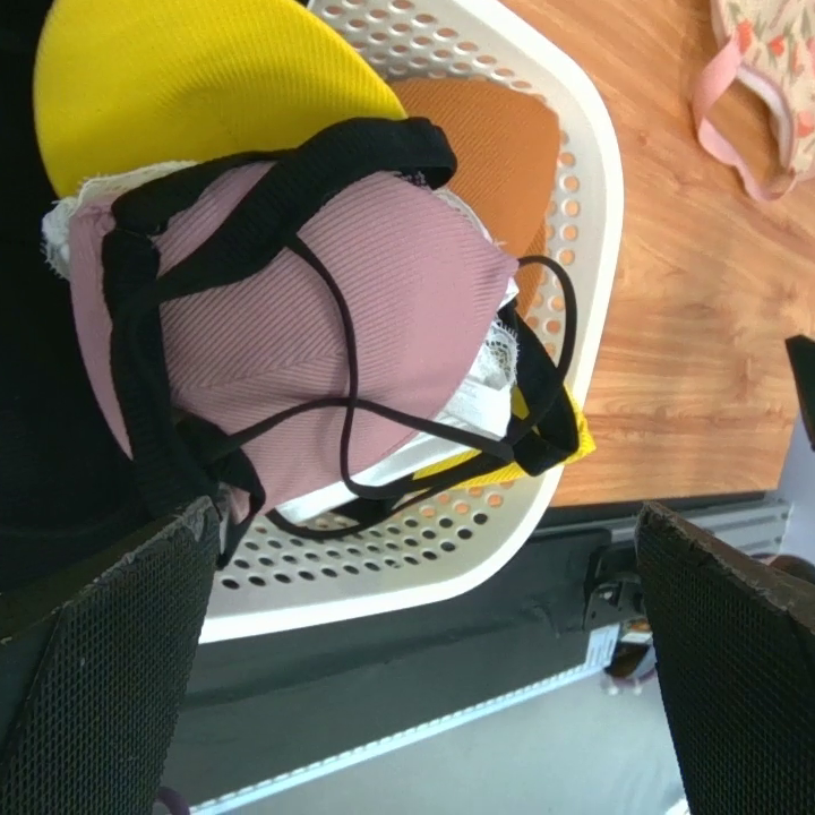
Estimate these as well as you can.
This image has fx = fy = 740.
Input: If you cut the picture in two and binned the half with the yellow garment at (179, 80), which half, left or right, did you bin?
Output: left
Input: Scanning sideways across the image, starting from which edge, left or right, would the yellow garment at (179, 80) turn up sooner?
Output: left
